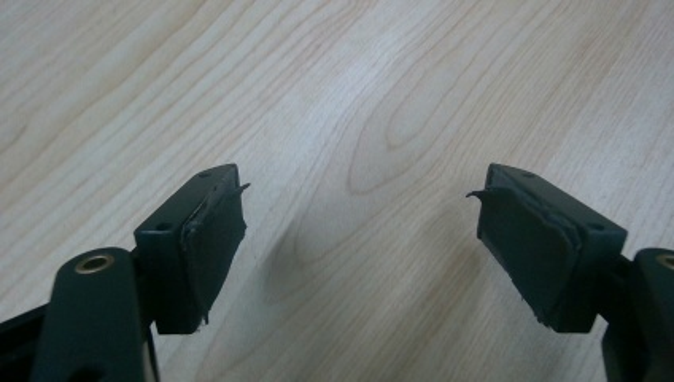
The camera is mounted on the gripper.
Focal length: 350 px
The range from the camera to the spot at x=487, y=293 is 12.0 centimeters.
Between the spot at x=32, y=61 and the spot at x=398, y=346, the lens is nearest to the spot at x=398, y=346.
As the crow flies, the spot at x=30, y=261 to the spot at x=487, y=293 is 17.4 centimeters.
Measured from the camera, the spot at x=30, y=261 is 13.5 centimeters away.
From where the picture was taken, the spot at x=124, y=26 is about 16.8 centimeters away.
The depth at the spot at x=434, y=104 is 14.3 centimeters.
